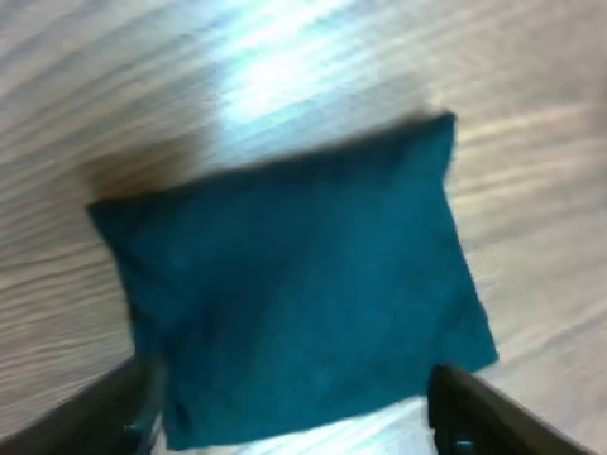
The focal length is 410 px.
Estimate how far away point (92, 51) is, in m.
0.197
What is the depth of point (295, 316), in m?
0.244
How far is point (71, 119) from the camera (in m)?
0.204
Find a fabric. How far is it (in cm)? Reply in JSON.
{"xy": [301, 292], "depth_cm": 24.2}
